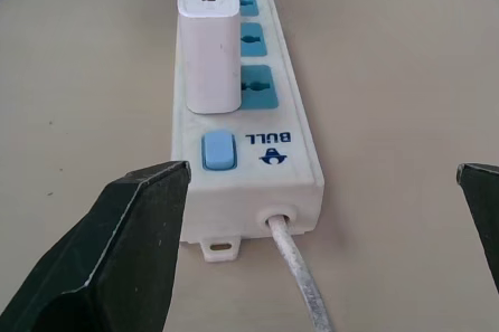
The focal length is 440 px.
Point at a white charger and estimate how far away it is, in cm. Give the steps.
Pixel: (209, 3)
Edges: (180, 43), (240, 42)
Span in the image = sqrt((240 - 180)^2 + (43 - 42)^2) = 60 px
Physical span: about 2.2 cm
Distance from the camera = focal length * physical span / span in the image = 440 * 2.2 / 60 = 16.1 cm
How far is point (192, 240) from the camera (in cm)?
17.7
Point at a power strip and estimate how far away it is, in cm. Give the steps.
Pixel: (252, 155)
Edges: (173, 128), (305, 113)
Span in the image = sqrt((305 - 173)^2 + (128 - 113)^2) = 133 px
Physical span: about 5.8 cm
Distance from the camera = focal length * physical span / span in the image = 440 * 5.8 / 133 = 19.2 cm
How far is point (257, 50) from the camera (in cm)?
23.2
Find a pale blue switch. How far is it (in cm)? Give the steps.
Pixel: (217, 143)
Edges: (201, 150), (235, 150)
Span in the image = 235 - 201 = 34 px
Physical span: about 1.3 cm
Distance from the camera = focal length * physical span / span in the image = 440 * 1.3 / 34 = 16.8 cm
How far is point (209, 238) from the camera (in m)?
0.177
